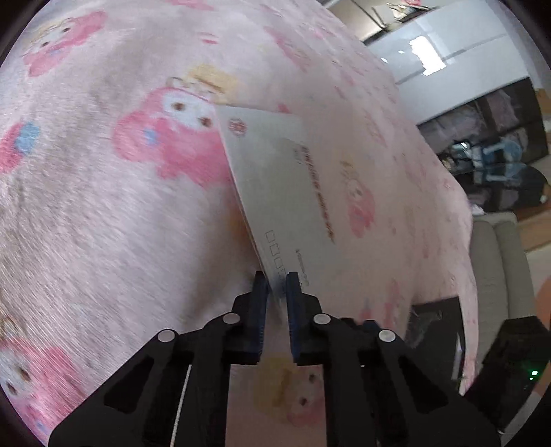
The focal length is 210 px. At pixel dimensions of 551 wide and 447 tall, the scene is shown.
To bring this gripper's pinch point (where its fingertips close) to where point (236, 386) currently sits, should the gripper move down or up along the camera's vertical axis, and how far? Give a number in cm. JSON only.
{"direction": "down", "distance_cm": 5.3}

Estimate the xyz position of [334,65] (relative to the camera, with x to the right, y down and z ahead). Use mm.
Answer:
(127, -335, 339)

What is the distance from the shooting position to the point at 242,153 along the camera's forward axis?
11.9 centimetres

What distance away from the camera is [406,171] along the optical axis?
40.9 cm

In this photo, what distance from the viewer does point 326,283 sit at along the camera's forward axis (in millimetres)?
154

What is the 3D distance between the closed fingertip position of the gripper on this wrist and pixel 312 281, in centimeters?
3.0

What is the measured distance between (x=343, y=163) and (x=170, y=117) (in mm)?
181

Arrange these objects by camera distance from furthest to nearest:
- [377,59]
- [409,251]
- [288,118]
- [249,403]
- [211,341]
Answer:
[377,59]
[409,251]
[288,118]
[249,403]
[211,341]

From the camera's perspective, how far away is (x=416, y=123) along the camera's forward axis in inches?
52.95

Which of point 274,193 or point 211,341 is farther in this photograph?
point 274,193

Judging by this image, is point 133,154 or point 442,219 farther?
point 442,219

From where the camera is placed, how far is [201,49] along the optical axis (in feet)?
0.387

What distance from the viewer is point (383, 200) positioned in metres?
0.274

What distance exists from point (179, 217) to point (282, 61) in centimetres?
21.0

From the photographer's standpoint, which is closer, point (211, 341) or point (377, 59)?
point (211, 341)

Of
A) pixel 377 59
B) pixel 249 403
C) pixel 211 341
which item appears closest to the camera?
pixel 211 341

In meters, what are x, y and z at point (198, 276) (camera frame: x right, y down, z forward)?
(-0.035, 0.024, 0.092)

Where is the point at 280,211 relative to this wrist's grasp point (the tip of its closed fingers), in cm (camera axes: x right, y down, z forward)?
(0.4, -4.3, 0.1)

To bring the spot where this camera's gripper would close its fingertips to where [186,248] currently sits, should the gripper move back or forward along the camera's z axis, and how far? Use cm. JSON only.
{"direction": "back", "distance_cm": 4.0}

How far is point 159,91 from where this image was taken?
0.092 metres

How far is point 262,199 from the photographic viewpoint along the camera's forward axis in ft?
0.403

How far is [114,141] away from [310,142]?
0.501 ft

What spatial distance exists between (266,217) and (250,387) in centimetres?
10.1

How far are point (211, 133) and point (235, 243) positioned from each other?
2.55 inches

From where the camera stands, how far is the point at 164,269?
82 mm

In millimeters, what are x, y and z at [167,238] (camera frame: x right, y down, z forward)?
(-48, 6, 86)

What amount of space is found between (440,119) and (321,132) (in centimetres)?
185.0
